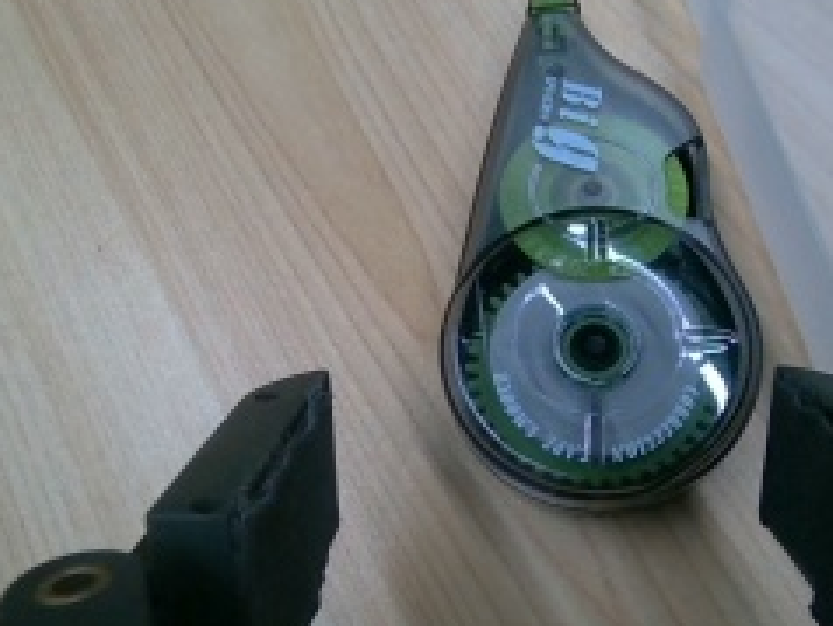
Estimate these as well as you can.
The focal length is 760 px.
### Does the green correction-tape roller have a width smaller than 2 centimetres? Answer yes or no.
no

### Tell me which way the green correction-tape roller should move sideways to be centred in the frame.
left

